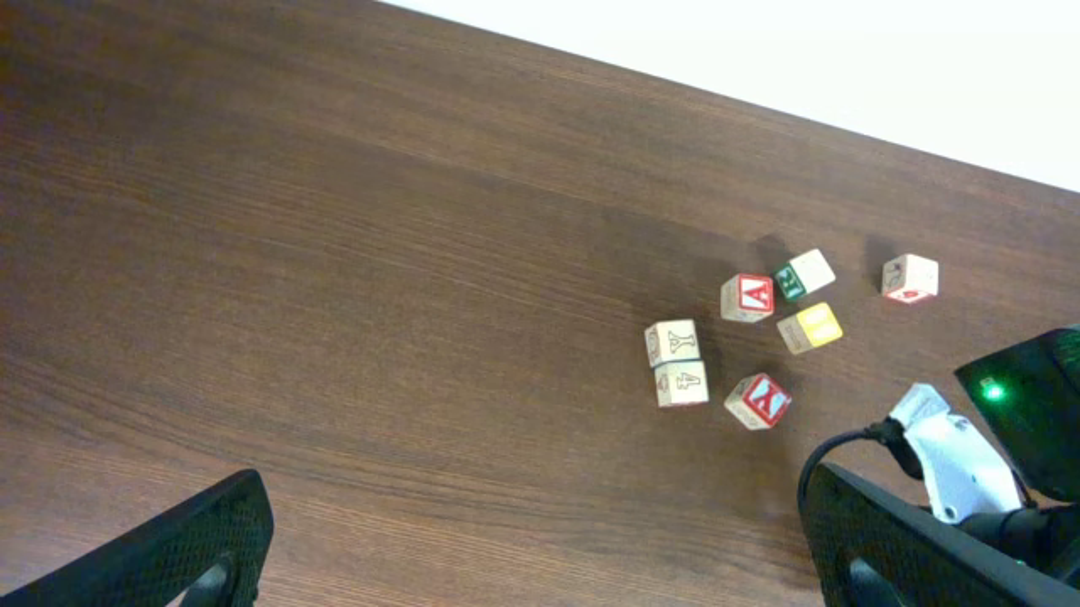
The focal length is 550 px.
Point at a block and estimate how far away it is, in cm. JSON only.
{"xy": [807, 327], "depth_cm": 43.3}
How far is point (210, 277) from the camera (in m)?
0.41
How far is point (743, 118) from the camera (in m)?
0.52
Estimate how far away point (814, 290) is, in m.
0.48
